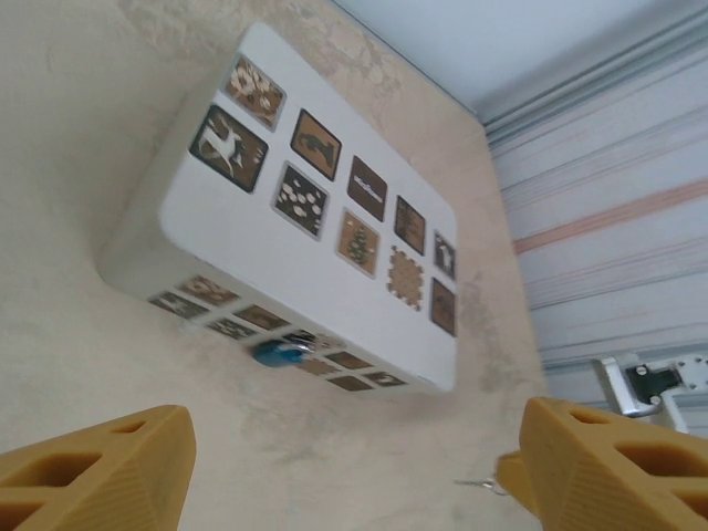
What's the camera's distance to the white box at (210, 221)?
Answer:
It's about 20.7 centimeters away.
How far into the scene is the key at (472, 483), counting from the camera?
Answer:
Roughly 44.0 centimeters.
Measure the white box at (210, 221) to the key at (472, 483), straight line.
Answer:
Around 39.1 centimeters.
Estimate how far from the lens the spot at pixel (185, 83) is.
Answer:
I'd estimate 32.7 centimeters.
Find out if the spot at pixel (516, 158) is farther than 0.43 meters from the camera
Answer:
yes
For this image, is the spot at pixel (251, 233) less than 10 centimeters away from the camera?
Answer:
no
